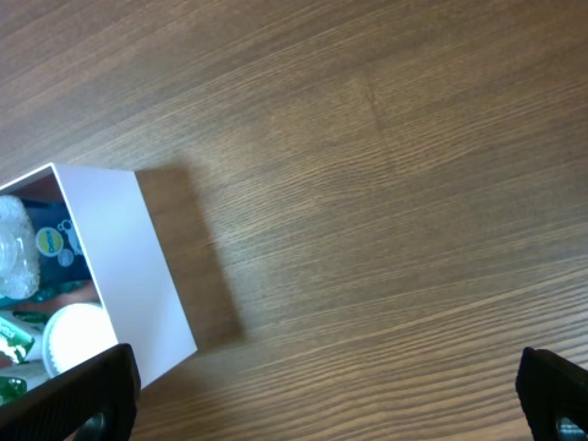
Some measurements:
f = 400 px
**Question:** gripper has to go left to reach the box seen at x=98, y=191?
**Answer:** Yes

**Question:** What forward advance puts the fingertips level with the box, in cm?
**Answer:** 24.3

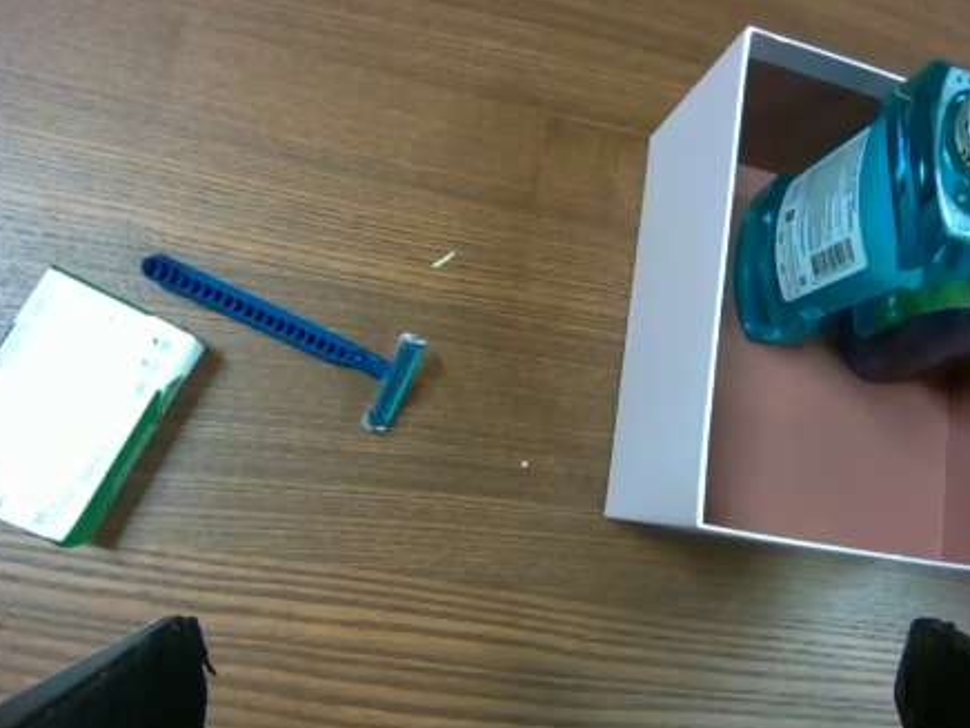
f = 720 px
**Question:** gripper has to go left to reach the teal bottle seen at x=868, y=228?
**Answer:** No

**Question:** What forward advance puts the fingertips level with the teal bottle, in cm?
**Answer:** 19.1

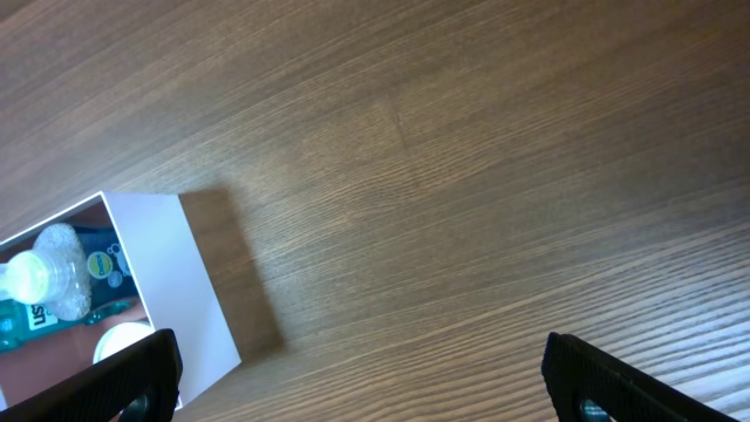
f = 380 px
**Question:** gripper has to go left to reach the box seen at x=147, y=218?
**Answer:** Yes

**Question:** What forward advance puts the fingertips level with the box, in cm?
**Answer:** 23.9

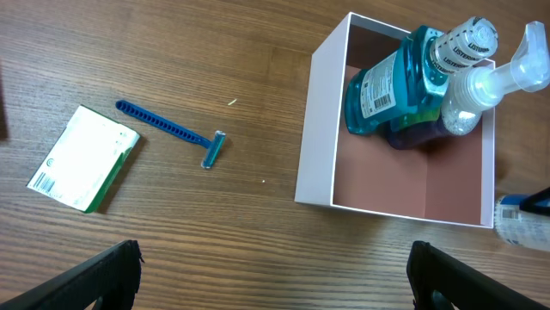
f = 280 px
**Question:** gripper has to go left to reach the box seen at x=430, y=185?
**Answer:** No

**Question:** What forward advance puts the fingertips level with the box seen at x=430, y=185, in cm?
**Answer:** 24.8

